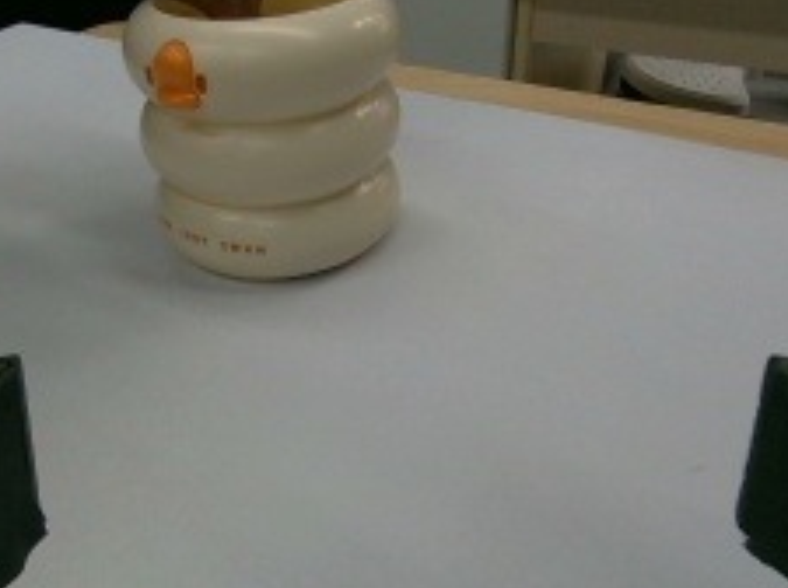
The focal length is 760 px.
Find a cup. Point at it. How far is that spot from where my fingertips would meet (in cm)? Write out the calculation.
Where the fingertips would meet: pixel (377, 379), depth ≈ 11.2 cm
Cup: pixel (274, 127), depth ≈ 26.5 cm
Ahead = object depth - fingertip depth = 26.5 - 11.2 = 15.3 cm
Right of the fingertips ≈ -2.4 cm
Down from the fingertips ≈ -7.9 cm
Distance = √(ahead² + right² + down²) = √(15.3² + (-2.4)² + (-7.9)²) = 17.4 cm
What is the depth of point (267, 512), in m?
0.21
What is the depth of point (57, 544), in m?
0.21
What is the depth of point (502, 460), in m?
0.22
